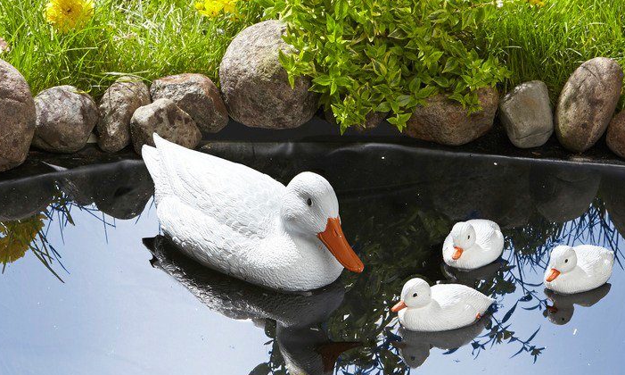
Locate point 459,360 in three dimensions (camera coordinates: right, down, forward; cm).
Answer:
(57, 67, 320)

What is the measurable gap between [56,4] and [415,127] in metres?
2.10

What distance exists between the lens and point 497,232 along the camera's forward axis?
376 cm

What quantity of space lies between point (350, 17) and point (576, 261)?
5.76ft

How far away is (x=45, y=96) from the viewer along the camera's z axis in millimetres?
4598

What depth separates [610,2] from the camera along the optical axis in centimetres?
489

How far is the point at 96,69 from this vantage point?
4.81 meters

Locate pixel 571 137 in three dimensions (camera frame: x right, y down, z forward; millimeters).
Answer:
(1438, -275, 4564)

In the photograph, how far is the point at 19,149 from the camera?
14.5 feet

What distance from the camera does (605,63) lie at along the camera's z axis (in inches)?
175

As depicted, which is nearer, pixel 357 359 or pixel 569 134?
pixel 357 359

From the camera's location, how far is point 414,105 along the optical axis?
4513mm

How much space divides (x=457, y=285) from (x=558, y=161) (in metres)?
1.53

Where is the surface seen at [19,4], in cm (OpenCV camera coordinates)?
(-173, -108, 496)

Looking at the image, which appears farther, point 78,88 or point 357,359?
point 78,88

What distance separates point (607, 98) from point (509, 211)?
895 millimetres

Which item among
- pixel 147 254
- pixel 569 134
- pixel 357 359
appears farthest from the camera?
pixel 569 134

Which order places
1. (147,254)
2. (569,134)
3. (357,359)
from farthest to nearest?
(569,134) → (147,254) → (357,359)

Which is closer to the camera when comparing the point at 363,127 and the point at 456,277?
the point at 456,277

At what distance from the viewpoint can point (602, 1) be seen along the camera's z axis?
192 inches

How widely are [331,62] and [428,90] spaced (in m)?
0.55

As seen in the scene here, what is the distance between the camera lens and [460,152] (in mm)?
4680

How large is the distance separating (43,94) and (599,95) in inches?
120
